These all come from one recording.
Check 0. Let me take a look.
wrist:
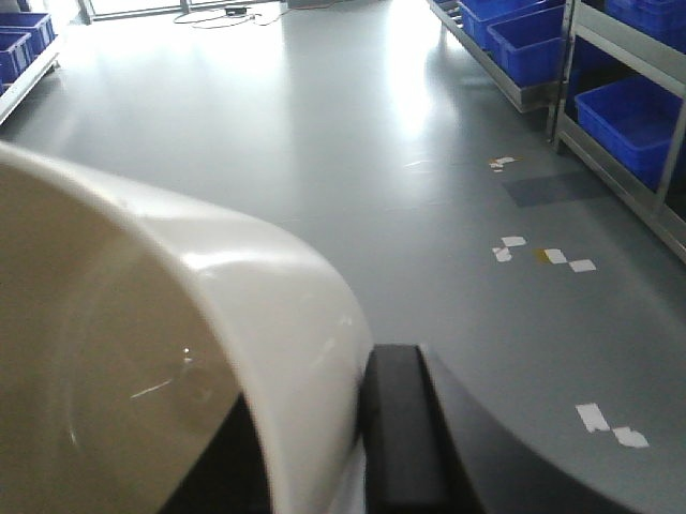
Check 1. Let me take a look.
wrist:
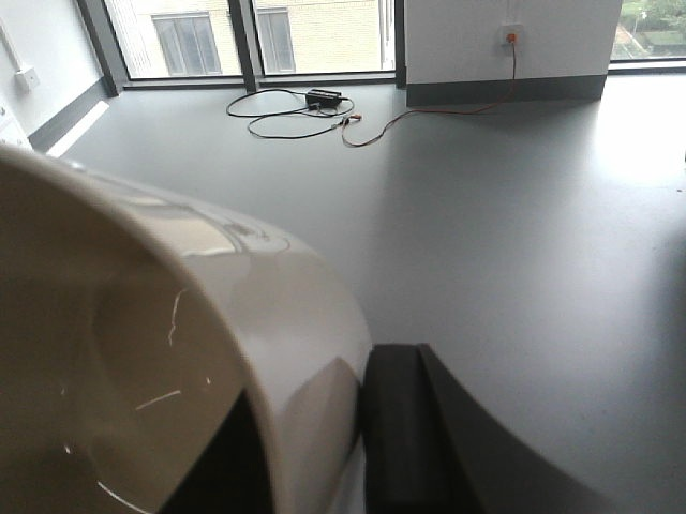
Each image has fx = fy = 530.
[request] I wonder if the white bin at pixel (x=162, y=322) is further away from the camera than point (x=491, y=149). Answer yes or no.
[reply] no
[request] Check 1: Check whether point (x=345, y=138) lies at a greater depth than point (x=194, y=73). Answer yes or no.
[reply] no
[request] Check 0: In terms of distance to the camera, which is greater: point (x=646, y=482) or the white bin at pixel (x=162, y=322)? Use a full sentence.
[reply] Checking point (x=646, y=482) against the white bin at pixel (x=162, y=322), the farther from the camera turns out to be point (x=646, y=482).
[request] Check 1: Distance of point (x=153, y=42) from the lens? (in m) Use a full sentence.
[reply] The depth of point (x=153, y=42) is 3.00 metres.
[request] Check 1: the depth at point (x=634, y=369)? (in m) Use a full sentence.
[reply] The range from the camera to point (x=634, y=369) is 1.25 metres.
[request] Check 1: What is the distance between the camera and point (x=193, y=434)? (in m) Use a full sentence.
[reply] From the lens, point (x=193, y=434) is about 0.17 metres away.
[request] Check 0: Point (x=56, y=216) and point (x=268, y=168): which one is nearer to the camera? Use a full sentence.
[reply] Of point (x=56, y=216) and point (x=268, y=168), the shallower in depth is point (x=56, y=216).
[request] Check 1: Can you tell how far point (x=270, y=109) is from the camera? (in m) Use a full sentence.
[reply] The depth of point (x=270, y=109) is 2.69 metres.
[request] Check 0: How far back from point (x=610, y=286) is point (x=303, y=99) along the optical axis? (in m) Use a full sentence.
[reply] The front-to-back separation from point (x=610, y=286) back to point (x=303, y=99) is 1.37 metres.
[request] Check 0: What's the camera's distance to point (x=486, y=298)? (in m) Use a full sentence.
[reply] Point (x=486, y=298) lies at roughly 1.52 metres from the camera.
